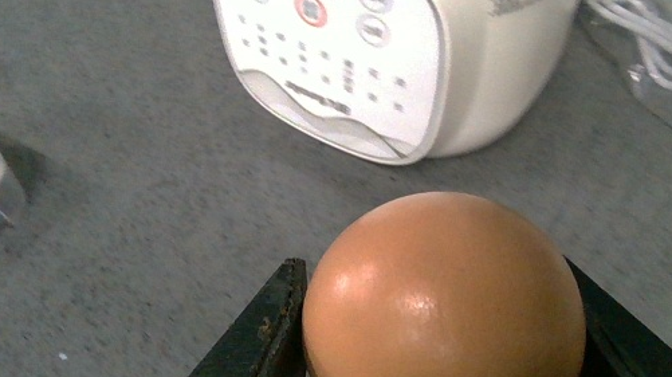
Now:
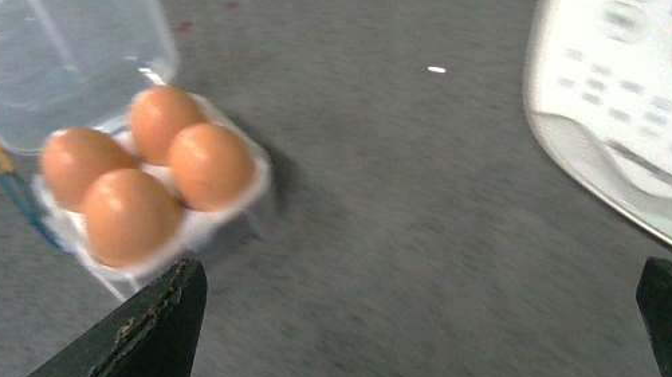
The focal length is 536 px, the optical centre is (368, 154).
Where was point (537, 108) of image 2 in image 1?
[238, 67]
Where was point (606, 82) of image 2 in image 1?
[266, 36]
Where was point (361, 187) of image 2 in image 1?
[107, 163]
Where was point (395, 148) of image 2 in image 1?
[138, 125]
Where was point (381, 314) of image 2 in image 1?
[128, 261]
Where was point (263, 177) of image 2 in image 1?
[0, 171]
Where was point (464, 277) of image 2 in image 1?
[198, 215]
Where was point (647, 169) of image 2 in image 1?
[313, 98]
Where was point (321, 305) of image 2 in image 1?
[73, 267]
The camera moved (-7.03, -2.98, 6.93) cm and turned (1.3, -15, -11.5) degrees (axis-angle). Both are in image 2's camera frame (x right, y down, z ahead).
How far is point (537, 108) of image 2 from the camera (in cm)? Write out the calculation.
Match in image 1: (238, 67)
Lens distortion: small
Without the rotation = (238, 67) rotated by (-1.3, 15, 11.5) degrees = (398, 72)
Shift in x = 398 - 537 = -139 px
Pixels from centre = 398 - 368 = 30 px
Depth = (focal length * move right - pixels from centre * move ahead) / shift = (536 * (-7.03) - 30 * 6.93) / (-139) = (-3768.08 - 207.9) / (-139) = -3975.98 / (-139) = 28.6 cm
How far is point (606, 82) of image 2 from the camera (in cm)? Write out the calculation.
Match in image 1: (266, 36)
Lens distortion: small
Without the rotation = (266, 36) rotated by (-1.3, 15, 11.5) degrees = (431, 46)
Shift in x = 431 - 606 = -175 px
Pixels from centre = 431 - 368 = 63 px
Depth = (focal length * move right - pixels from centre * move ahead) / shift = (536 * (-7.03) - 63 * 6.93) / (-175) = (-3768.08 - 436.59) / (-175) = -4204.67 / (-175) = 24.0 cm
